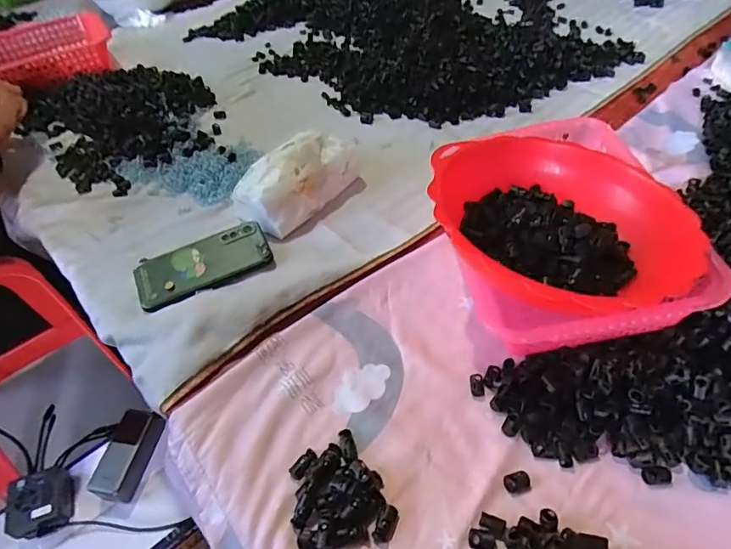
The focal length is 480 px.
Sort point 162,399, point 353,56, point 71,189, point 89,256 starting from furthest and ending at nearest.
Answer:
point 353,56 → point 71,189 → point 89,256 → point 162,399

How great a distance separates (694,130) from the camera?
0.718 m

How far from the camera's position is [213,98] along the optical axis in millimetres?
882

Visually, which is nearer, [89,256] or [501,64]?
[89,256]

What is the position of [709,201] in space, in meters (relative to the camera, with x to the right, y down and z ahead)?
(0.417, -0.088, 0.582)

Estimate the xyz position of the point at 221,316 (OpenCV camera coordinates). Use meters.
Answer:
(-0.152, 0.044, 0.504)

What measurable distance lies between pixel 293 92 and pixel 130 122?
28.5cm

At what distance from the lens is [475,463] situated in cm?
41.2

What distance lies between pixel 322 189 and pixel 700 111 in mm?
612

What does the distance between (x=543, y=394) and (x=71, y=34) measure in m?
1.164

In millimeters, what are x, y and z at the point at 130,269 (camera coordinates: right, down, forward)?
(-287, -6, 585)

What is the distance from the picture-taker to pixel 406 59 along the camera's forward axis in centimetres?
84.3

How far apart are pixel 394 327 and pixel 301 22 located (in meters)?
0.885

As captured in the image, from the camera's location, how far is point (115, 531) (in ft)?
2.357

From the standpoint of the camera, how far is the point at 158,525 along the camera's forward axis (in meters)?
0.711

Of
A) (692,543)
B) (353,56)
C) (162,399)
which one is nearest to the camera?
(692,543)

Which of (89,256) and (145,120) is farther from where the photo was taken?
(145,120)

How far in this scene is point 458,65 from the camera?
32.28 inches

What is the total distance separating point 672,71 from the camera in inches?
33.47

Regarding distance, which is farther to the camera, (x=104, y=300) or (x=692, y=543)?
(x=104, y=300)

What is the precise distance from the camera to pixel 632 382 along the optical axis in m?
0.421

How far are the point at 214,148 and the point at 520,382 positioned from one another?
573mm

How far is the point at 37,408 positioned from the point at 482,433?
1.023 m
